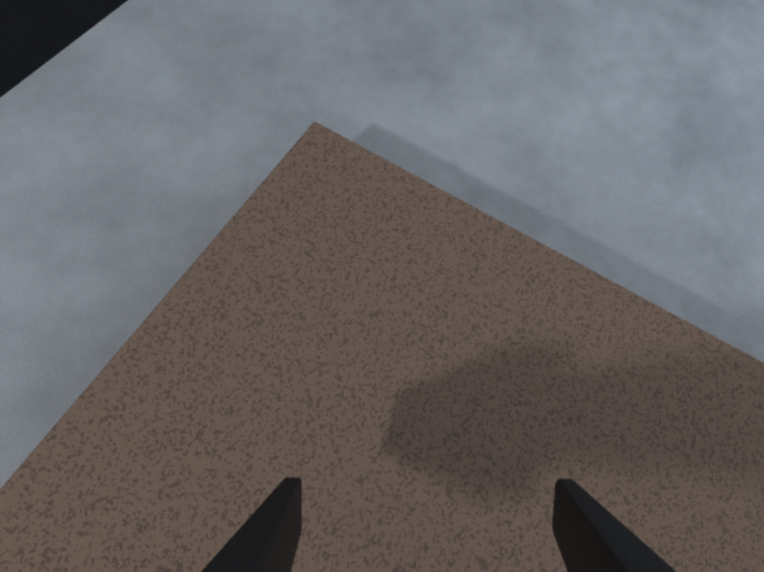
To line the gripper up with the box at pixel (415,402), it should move two millimetres left and five millimetres up.
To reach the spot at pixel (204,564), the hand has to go left.
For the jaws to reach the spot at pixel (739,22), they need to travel two hundred thirty-five millimetres right, one hundred ninety-eight millimetres up and two hundred twenty-three millimetres forward.
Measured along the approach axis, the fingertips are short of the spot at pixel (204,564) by sixteen millimetres.
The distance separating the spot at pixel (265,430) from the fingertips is sixty-three millimetres.
